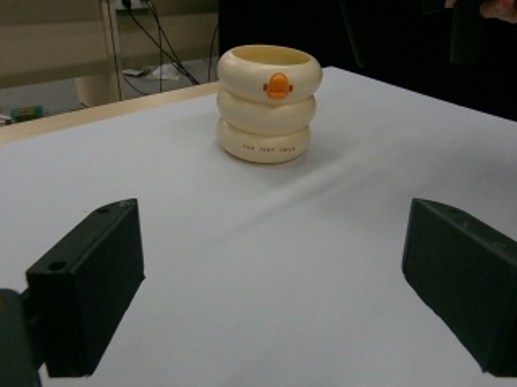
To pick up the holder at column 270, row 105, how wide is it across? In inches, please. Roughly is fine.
4 inches
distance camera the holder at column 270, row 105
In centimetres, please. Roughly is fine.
33 centimetres
